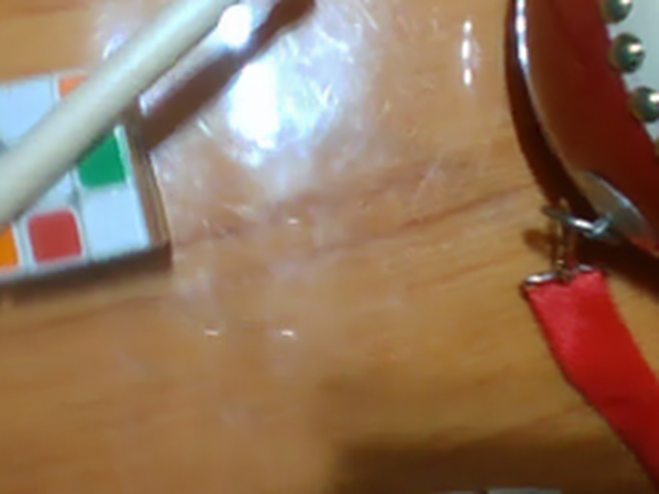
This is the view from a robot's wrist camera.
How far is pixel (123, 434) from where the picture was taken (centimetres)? approximately 40.6 centimetres
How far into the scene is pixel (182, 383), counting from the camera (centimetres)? approximately 40.6 centimetres
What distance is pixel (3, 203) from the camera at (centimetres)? approximately 34.0 centimetres
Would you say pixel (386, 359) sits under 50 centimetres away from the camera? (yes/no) yes
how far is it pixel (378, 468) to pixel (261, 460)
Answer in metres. approximately 0.040 metres
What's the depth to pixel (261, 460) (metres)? approximately 0.407 metres
